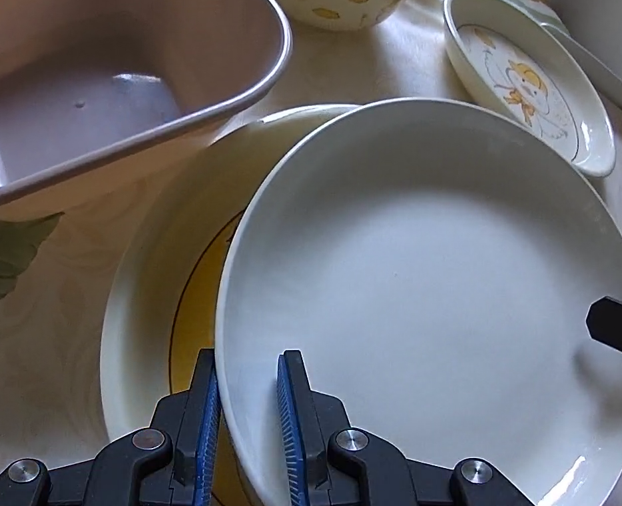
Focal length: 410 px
### Estimate the distance from the camera to the point at (481, 53). Use centimeters. Answer in a sentence.
The image puts the point at (481, 53) at a depth of 26.6 centimetres.

### Which is closest to the camera between the point at (319, 275) and the point at (336, 410)? Answer in a sentence.
The nearer to the camera, of the point at (319, 275) and the point at (336, 410), is the point at (336, 410).

### Roughly how far is the point at (531, 347) from the point at (481, 53) in the actual scene, in centimeters? Answer in a sentence.
Measured point to point, the point at (531, 347) and the point at (481, 53) are 22.0 centimetres apart.

### depth of the point at (531, 347)
Use centimeters. Answer in a sentence.
The camera is separated from the point at (531, 347) by 16.2 centimetres.

### Which is nearer in depth, the point at (479, 405) or the point at (156, 145)? Answer in a sentence.
Of the point at (479, 405) and the point at (156, 145), the shallower in depth is the point at (156, 145).

### Give the depth of the point at (278, 409) relative to the camera. Use centimeters. Answer in a sentence.
Looking through the camera, the point at (278, 409) is about 11.6 centimetres away.

